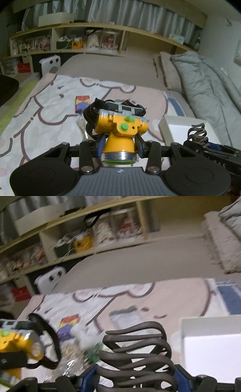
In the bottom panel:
(1) Estimate how far the green clip at 92,355 lies from the grey pouch at 124,316 in the physical scene. [millimeters]
Solution: 141
(2) Given the grey pouch at 124,316 and the green clip at 92,355, return the one farther from the camera.
Solution: grey pouch
(3) Along the viewing direction, how far away is the point at 84,364? [millimeters]
Solution: 374
(4) Estimate how far from the lens the point at 151,289 is. [millimeters]
Solution: 564
(5) Kindly provide the distance between the point at 88,322 and the point at 151,289. [millimeters]
Solution: 216
